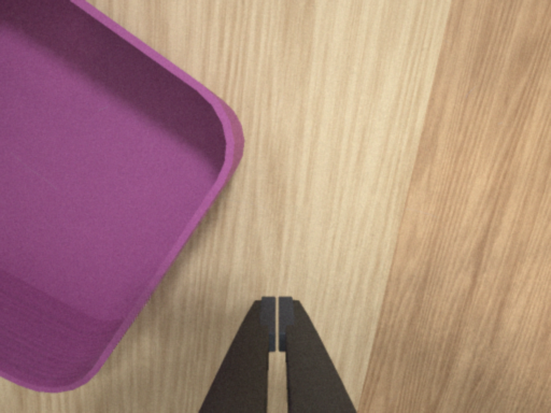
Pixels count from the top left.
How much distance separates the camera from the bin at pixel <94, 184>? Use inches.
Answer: 7.1 inches
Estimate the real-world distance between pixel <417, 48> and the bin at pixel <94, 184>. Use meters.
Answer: 0.206 meters
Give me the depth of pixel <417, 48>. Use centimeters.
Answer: 17.1 centimeters
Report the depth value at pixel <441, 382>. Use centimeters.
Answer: 22.8 centimeters
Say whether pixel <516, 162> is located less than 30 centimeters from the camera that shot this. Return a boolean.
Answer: true
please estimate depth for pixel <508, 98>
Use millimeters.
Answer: 180 millimeters
